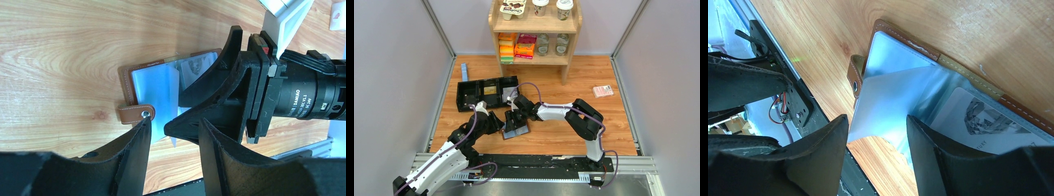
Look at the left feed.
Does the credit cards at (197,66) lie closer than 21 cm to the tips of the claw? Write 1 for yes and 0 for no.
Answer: 1
